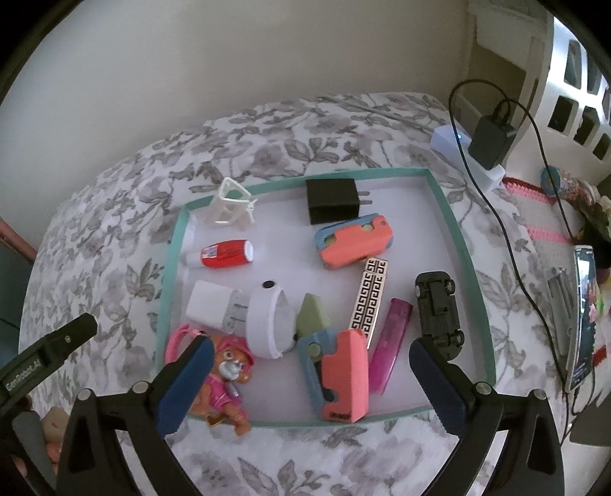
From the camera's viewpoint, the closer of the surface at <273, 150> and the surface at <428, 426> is the surface at <428, 426>.
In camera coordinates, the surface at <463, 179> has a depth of 247 millimeters.
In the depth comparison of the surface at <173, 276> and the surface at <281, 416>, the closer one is the surface at <281, 416>.
